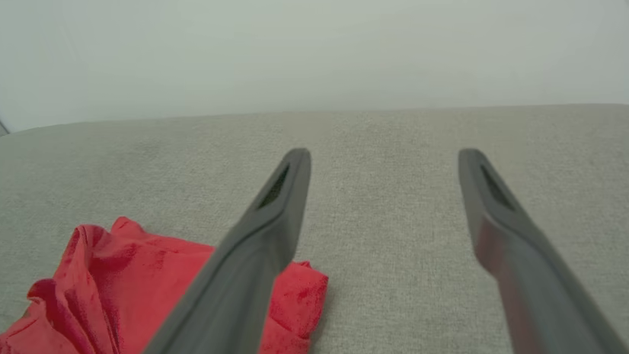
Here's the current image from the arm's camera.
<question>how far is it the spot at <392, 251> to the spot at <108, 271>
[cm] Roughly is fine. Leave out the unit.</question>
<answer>22</answer>
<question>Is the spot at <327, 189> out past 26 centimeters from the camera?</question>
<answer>yes</answer>
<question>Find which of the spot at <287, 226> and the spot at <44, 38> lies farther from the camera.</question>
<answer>spot at <44, 38></answer>
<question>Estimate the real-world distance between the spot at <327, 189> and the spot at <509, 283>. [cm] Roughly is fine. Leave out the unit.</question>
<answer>31</answer>
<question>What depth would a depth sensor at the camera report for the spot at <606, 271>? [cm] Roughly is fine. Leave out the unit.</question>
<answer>25</answer>
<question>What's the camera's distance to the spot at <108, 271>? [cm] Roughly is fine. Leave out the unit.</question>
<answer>32</answer>
